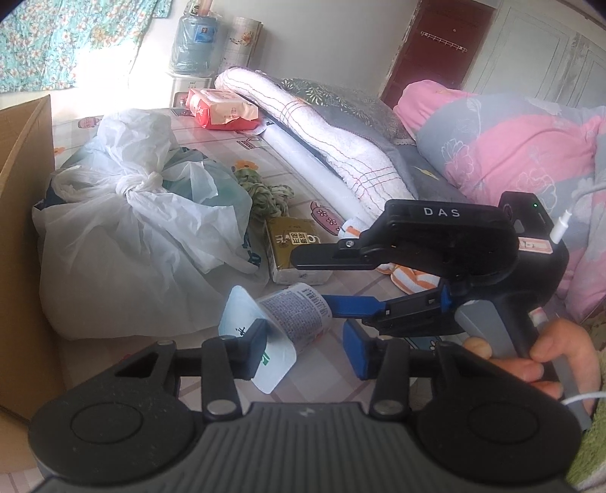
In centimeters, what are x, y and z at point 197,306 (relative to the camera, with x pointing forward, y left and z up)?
(19.0, 7.8, -3.4)

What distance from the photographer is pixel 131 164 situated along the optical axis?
159 millimetres

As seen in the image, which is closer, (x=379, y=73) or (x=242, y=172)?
(x=242, y=172)

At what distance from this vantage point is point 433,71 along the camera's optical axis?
2142 millimetres

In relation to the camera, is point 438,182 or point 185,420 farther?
point 438,182

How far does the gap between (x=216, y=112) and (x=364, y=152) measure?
0.277 m

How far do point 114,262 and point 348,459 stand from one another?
17.0cm

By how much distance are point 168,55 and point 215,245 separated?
188.1 centimetres

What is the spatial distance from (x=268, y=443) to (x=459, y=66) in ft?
9.995

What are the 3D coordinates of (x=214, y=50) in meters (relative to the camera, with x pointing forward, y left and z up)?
(1.341, 0.582, 1.303)

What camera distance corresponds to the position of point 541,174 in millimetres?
383

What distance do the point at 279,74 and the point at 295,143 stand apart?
1875 mm

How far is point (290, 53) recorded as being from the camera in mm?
1770

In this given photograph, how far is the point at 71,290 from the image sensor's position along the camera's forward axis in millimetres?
130

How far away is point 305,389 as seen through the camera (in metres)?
0.194

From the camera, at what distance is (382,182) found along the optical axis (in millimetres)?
392

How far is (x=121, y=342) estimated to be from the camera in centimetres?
16.9

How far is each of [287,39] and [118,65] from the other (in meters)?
1.238

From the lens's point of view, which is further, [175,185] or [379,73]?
[379,73]

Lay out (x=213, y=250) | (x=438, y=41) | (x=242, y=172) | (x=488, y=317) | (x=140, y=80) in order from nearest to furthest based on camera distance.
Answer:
(x=488, y=317) < (x=213, y=250) < (x=242, y=172) < (x=140, y=80) < (x=438, y=41)

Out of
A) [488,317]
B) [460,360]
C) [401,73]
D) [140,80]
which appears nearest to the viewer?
[460,360]

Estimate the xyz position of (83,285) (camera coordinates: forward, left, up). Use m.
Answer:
(0.134, 0.139, -0.017)

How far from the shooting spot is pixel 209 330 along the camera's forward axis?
8.05 inches
